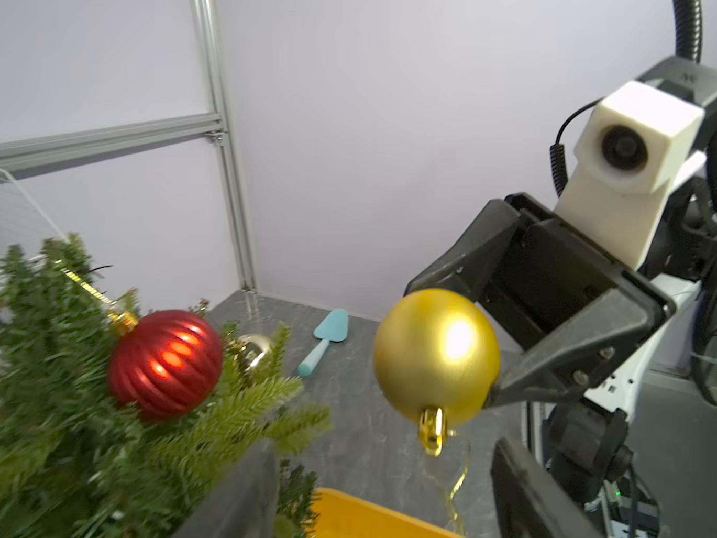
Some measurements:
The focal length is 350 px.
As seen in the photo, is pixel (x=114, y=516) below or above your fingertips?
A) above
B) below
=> B
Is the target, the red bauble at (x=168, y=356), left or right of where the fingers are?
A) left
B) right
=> A
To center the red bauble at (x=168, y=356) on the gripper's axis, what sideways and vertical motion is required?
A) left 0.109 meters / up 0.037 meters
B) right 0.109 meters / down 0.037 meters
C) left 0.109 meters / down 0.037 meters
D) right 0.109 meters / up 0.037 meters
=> C
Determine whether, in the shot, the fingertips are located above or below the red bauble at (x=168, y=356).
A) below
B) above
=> A
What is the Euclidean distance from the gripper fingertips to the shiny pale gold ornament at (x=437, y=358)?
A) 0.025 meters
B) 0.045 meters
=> B
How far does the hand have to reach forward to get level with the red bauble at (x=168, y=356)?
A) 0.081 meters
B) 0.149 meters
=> A
